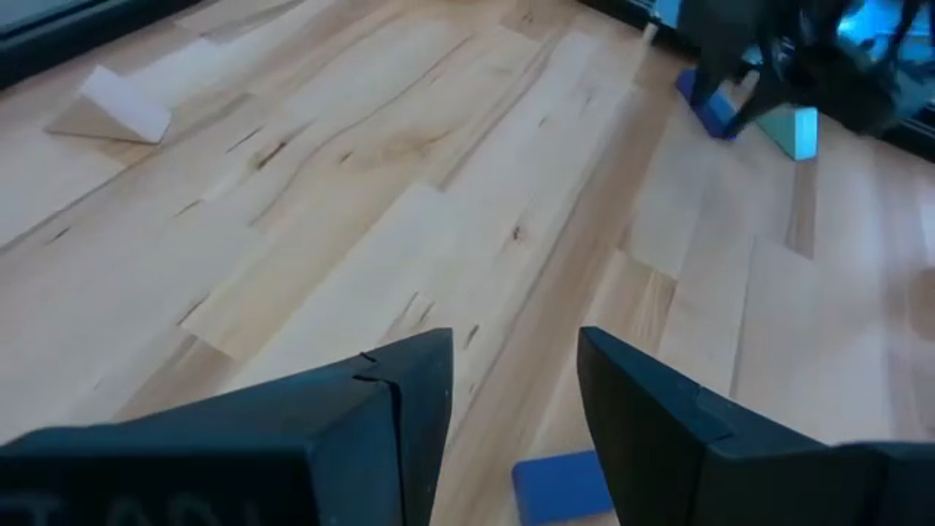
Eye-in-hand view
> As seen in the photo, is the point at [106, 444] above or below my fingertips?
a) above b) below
b
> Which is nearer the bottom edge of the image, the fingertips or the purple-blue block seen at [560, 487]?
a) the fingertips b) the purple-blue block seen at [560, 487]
b
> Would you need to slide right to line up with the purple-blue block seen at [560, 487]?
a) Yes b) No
a
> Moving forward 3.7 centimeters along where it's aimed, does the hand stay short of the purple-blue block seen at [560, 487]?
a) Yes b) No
a
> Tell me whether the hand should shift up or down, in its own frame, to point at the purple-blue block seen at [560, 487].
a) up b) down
b
